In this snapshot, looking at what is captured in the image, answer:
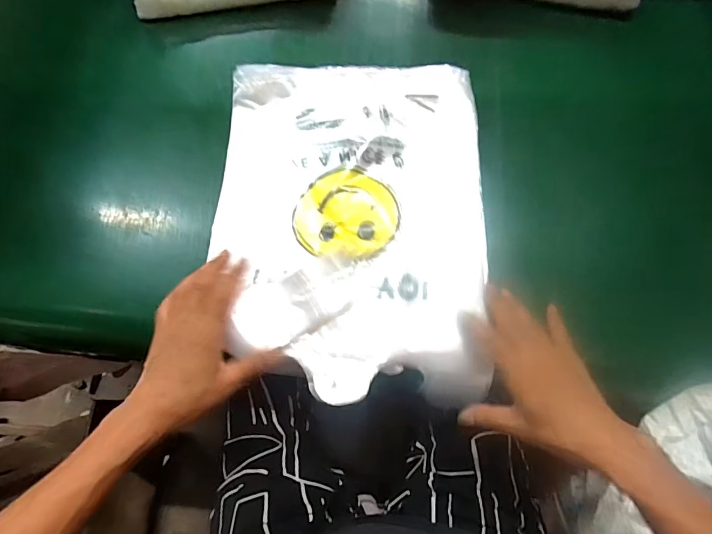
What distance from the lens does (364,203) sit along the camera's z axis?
446 mm

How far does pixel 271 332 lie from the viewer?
41.5 cm

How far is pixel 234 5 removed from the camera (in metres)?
0.560

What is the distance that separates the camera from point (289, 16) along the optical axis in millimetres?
558

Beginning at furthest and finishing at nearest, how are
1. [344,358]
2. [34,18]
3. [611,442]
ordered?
1. [34,18]
2. [344,358]
3. [611,442]

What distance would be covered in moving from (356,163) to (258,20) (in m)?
0.280

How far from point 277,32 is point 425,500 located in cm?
62.6

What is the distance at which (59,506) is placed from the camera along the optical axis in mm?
277

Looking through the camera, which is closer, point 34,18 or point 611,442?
point 611,442

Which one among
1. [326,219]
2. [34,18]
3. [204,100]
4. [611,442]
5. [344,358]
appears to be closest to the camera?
[611,442]

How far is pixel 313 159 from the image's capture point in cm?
47.4

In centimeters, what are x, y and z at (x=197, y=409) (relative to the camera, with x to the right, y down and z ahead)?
(-13.6, 12.2, 34.5)

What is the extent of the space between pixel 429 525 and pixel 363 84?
1.627 ft

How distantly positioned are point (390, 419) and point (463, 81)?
0.483 metres

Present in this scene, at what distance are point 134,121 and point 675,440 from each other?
0.710m

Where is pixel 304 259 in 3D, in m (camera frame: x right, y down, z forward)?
(-0.056, -0.008, 0.438)

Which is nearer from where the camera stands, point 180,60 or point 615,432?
point 615,432

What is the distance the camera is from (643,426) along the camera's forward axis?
1.371 feet

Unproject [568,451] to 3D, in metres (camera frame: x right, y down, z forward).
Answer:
(0.172, 0.150, 0.327)

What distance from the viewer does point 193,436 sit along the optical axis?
99.5cm

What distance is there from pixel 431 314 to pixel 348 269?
0.099m

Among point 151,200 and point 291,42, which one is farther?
point 291,42

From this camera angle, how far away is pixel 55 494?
27.9 cm
